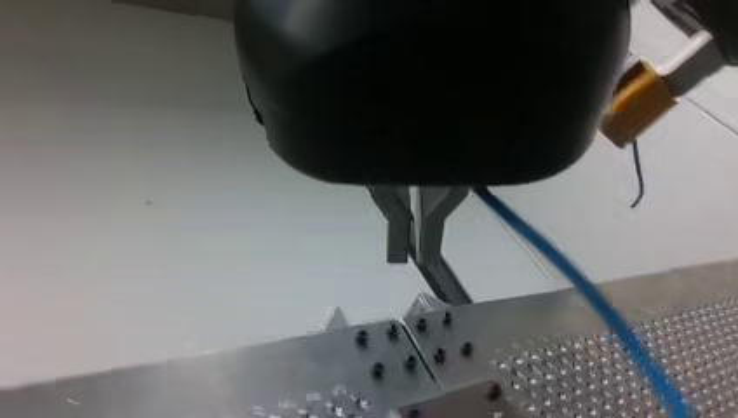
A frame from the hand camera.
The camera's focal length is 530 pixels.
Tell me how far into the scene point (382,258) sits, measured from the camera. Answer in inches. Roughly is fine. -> 21 inches
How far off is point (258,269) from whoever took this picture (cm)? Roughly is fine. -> 46 centimeters
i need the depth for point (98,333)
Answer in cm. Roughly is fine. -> 35 centimeters
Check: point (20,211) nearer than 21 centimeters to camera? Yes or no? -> No
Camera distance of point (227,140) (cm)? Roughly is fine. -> 59 centimeters
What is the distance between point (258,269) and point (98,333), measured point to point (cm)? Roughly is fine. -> 14 centimeters
